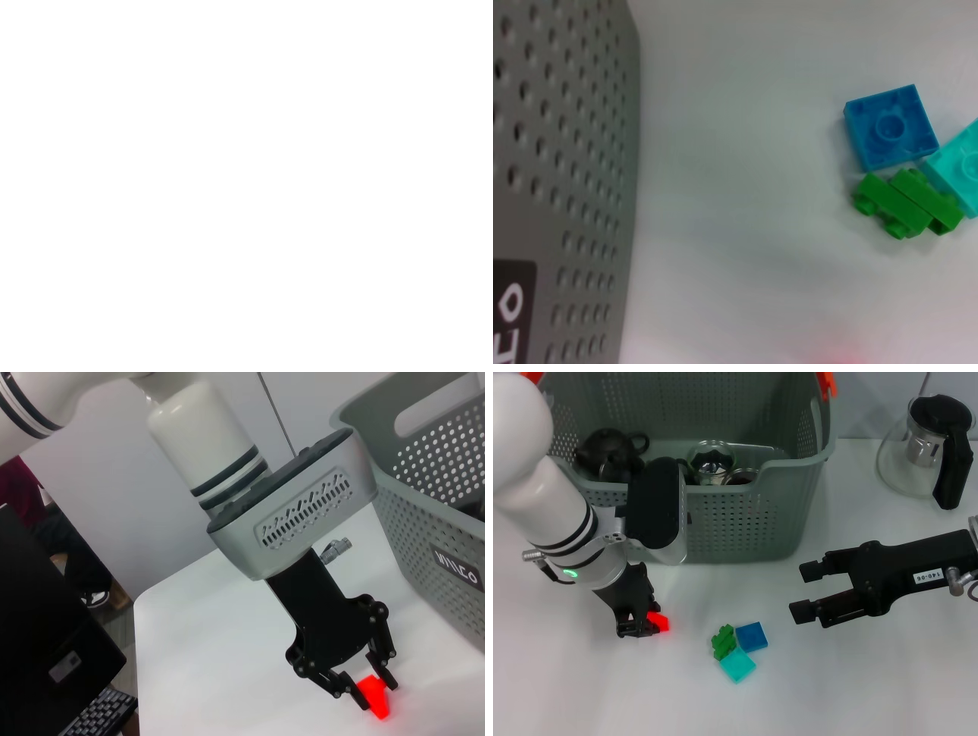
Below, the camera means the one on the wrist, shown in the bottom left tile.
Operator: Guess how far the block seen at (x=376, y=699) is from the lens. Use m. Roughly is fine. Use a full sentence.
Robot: Looking through the camera, the block seen at (x=376, y=699) is about 0.37m away.
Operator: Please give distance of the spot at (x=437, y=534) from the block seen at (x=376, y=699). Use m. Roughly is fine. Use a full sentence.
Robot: The estimated distance from the block seen at (x=376, y=699) to the spot at (x=437, y=534) is 0.14m.
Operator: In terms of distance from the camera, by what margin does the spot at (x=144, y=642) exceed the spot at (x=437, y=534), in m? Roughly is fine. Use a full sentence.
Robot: Along the optical axis, the spot at (x=144, y=642) is offset behind the spot at (x=437, y=534) by 0.31m.
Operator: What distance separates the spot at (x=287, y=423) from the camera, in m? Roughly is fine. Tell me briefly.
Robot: The spot at (x=287, y=423) sits 0.76m from the camera.
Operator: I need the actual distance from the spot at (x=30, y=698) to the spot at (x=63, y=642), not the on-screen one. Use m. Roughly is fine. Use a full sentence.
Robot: Going straight from the spot at (x=30, y=698) to the spot at (x=63, y=642) covers 0.09m.
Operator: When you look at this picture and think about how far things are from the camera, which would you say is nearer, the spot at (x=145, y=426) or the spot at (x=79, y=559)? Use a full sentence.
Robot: In the depth comparison of the spot at (x=145, y=426) and the spot at (x=79, y=559), the closer one is the spot at (x=145, y=426).
